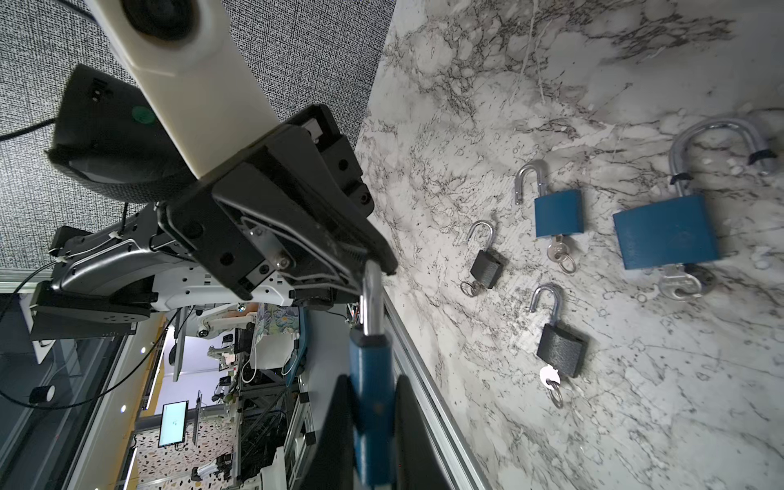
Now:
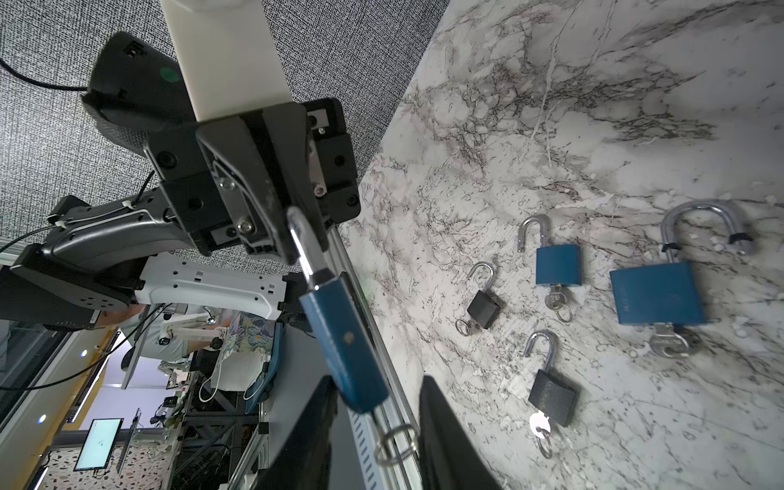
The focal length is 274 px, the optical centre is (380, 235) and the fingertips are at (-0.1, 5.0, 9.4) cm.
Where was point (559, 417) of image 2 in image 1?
[568, 368]
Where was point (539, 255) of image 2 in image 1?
[537, 206]
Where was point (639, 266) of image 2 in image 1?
[646, 204]
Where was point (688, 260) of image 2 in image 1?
[700, 190]
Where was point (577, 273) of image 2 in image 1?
[578, 220]
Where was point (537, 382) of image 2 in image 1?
[544, 336]
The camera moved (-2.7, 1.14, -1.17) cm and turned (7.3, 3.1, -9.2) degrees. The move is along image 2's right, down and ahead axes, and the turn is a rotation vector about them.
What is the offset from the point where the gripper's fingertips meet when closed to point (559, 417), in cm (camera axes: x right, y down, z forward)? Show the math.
Same point in image 1: (568, 368)
Lens distortion: small
Without the rotation = (568, 368) rotated by (-7.3, -3.1, 9.2) degrees = (534, 438)
Shift in x = 534 - 559 = -25 px
Pixels from centre = 534 - 380 = 154 px
Depth = (focal length * move right - pixels from centre * move ahead) / shift = (274 * (-2.7) - 154 * (-1.17)) / (-25) = (-739.8 - (-180.18)) / (-25) = -559.62 / (-25) = 22.4 cm
Right of the camera ~ 14.7 cm
Down from the camera ~ 14.0 cm
From the fingertips = (right, down, depth) - fingertips = (14.7, 14.0, 22.4) - (-0.1, 5.0, 9.4) = (14.8, 9.0, 13.0) cm
Between the fingers? no
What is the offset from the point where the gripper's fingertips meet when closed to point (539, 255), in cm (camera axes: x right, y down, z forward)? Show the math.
Same point in image 1: (537, 206)
Lens distortion: small
Without the rotation = (537, 206) rotated by (-7.3, -3.1, 9.2) degrees = (518, 265)
Shift in x = 518 - 539 = -21 px
Pixels from centre = 518 - 380 = 138 px
Depth = (focal length * move right - pixels from centre * move ahead) / shift = (274 * (-2.7) - 138 * (-1.17)) / (-21) = (-739.8 - (-161.46)) / (-21) = -578.34 / (-21) = 27.5 cm
Right of the camera = (x - centre x) * depth / focal length = (539 - 380) * 27.5 / 274 = 16.0 cm
Down from the camera = (y - centre y) * depth / focal length = (255 - 235) * 27.5 / 274 = 2.0 cm
From the fingertips = (right, down, depth) - fingertips = (16.0, 2.0, 27.5) - (-0.1, 5.0, 9.4) = (16.1, -3.0, 18.1) cm
Between the fingers? no
